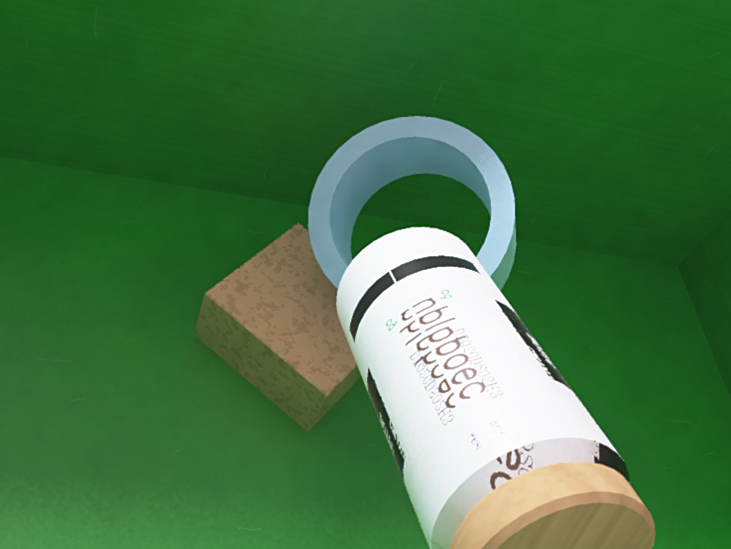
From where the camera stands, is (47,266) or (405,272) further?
(47,266)

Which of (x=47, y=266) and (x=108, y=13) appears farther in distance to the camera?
(x=47, y=266)

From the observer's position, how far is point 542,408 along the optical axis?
0.232 meters

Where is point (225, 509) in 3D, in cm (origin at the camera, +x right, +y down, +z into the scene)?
(-6.4, 10.8, 36.8)

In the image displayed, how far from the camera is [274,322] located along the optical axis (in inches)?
15.49

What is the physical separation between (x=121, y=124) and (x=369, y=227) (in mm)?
162

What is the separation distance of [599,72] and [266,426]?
0.853 feet

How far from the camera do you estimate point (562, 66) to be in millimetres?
430

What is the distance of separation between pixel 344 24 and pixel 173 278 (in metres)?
0.164

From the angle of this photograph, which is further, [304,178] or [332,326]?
[304,178]

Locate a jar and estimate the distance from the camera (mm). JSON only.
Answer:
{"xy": [483, 417], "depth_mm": 232}

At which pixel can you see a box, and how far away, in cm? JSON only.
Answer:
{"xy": [282, 329], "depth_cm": 39.2}

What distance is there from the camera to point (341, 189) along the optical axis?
389mm

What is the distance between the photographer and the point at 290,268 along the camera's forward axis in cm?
41.7

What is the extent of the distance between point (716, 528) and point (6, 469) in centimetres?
37.1

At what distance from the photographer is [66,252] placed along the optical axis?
0.427 meters

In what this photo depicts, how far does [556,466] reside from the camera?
21.6 cm

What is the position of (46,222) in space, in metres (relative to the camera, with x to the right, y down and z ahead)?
(-0.174, -0.028, 0.435)

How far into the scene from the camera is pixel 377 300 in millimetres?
297
